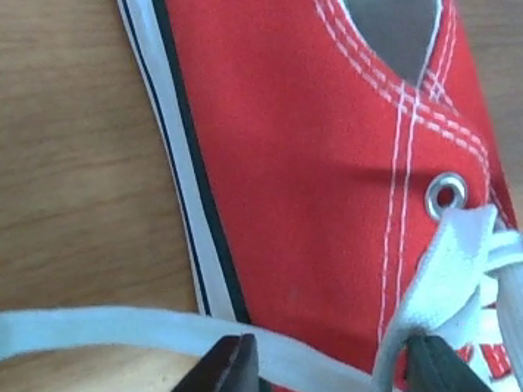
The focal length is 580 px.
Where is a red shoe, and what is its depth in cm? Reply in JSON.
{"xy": [297, 33], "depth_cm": 11.0}
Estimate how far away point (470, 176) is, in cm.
11.6
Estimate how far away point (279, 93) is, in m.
0.114
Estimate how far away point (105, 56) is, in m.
0.144
